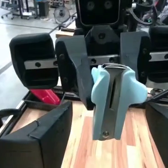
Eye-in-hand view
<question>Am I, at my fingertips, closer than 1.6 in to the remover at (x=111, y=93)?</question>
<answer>Yes</answer>
